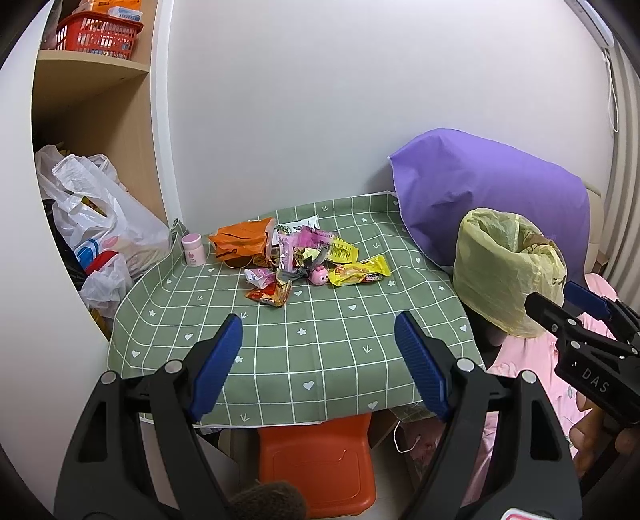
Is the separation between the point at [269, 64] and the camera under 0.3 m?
no

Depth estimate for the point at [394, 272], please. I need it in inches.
19.3 in

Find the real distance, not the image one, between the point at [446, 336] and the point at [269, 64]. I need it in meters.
0.660 m

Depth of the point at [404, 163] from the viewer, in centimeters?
52.8 cm

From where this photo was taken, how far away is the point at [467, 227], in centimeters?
41.4 cm

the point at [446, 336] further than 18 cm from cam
yes

